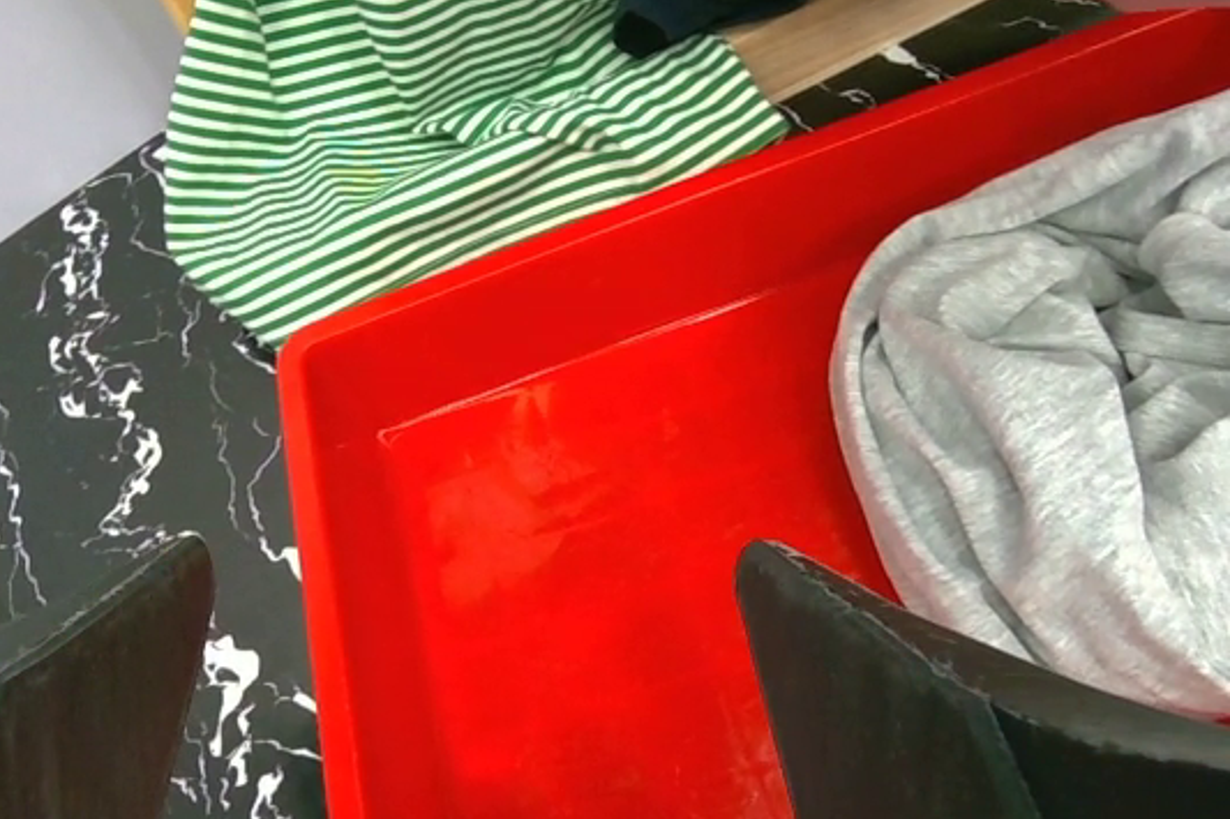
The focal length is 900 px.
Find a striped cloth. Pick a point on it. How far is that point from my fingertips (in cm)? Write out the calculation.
Where the fingertips would meet: pixel (483, 561), depth ≈ 14.9 cm
Striped cloth: pixel (407, 95), depth ≈ 48.2 cm
Ahead = object depth − fingertip depth = 48.2 − 14.9 = 33.3 cm
Right of the fingertips ≈ -4.5 cm
Down from the fingertips ≈ -20.7 cm
Straight-line distance = √(ahead² + right² + down²) = √(33.3² + (-4.5)² + (-20.7)²) = 39.5 cm
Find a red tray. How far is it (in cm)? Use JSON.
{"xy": [545, 441], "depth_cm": 43.5}
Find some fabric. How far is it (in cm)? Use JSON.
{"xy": [1032, 367], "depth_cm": 29.4}
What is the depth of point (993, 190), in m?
0.357
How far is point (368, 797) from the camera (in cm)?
30.4
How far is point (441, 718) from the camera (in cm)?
38.4
